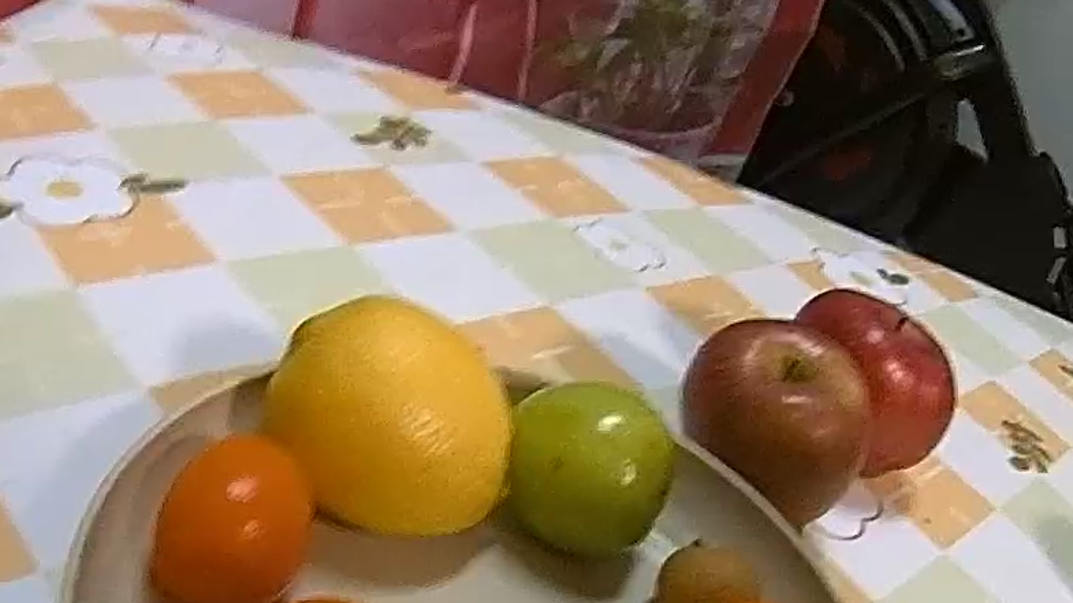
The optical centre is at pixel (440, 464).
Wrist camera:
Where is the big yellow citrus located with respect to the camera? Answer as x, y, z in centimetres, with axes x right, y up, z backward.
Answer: (-0.4, 0.8, -23.8)
